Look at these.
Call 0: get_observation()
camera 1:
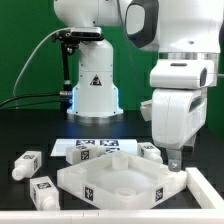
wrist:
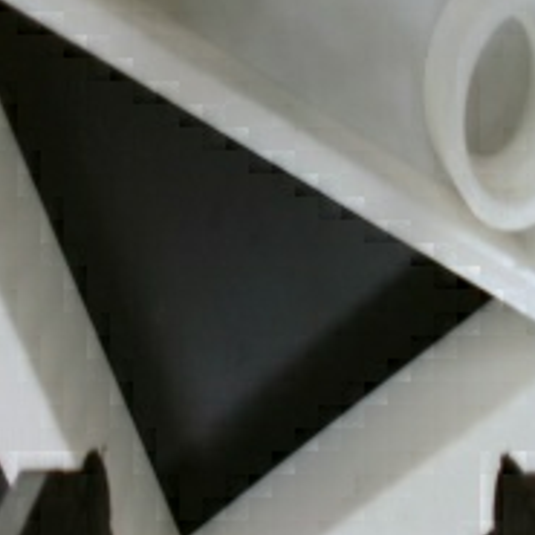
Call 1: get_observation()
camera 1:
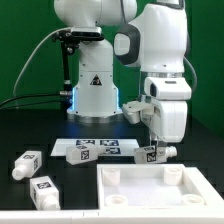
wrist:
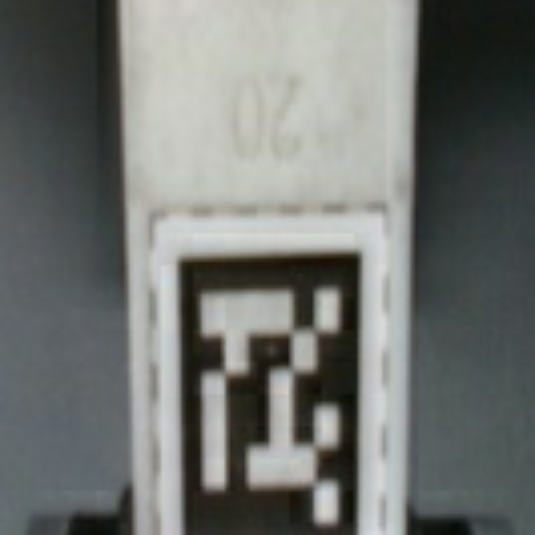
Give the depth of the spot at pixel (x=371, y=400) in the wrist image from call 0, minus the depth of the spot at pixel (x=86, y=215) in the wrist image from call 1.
44mm
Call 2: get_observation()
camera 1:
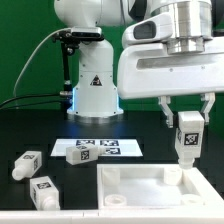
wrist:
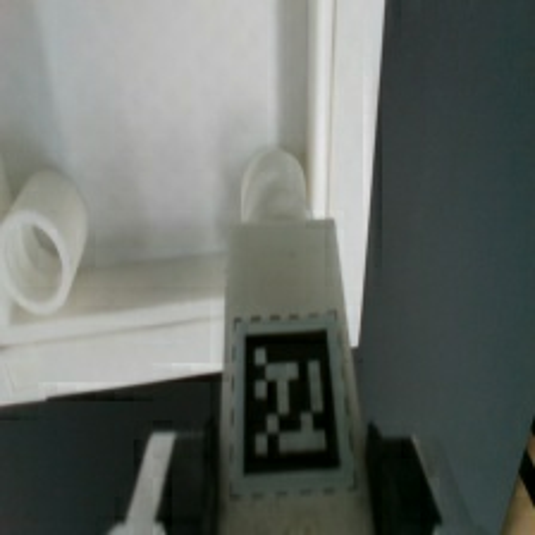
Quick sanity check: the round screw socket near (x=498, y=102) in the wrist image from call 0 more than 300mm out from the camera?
Nope
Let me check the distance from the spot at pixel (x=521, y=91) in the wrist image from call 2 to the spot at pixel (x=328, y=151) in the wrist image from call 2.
Approx. 116mm
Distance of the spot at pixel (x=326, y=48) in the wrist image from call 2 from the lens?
Approx. 164mm
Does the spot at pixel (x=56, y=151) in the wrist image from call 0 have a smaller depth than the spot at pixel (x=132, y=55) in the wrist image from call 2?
Yep
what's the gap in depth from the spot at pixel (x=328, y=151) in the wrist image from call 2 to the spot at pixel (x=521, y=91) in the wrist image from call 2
Approx. 28mm
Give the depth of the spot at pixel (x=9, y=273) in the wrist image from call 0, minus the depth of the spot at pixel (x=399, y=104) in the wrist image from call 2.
-73mm
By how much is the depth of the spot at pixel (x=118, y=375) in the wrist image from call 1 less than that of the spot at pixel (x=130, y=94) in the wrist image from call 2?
75mm
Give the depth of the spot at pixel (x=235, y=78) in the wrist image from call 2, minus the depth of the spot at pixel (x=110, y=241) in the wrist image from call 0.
40mm
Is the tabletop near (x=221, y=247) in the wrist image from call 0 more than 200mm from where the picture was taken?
Nope
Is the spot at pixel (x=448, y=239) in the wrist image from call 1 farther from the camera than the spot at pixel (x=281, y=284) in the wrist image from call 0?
Nope
